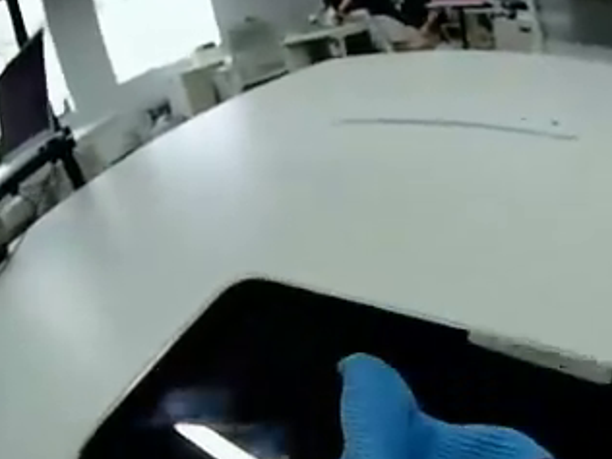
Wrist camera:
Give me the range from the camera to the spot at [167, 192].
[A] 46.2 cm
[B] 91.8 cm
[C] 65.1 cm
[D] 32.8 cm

A

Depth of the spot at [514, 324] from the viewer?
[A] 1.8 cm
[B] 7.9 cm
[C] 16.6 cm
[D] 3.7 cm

C

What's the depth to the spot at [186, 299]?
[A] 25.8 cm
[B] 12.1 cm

A

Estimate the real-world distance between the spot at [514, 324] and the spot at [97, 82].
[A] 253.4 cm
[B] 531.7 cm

B

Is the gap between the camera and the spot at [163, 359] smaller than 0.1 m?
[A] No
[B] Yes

A

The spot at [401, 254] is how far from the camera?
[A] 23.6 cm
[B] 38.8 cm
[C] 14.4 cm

A

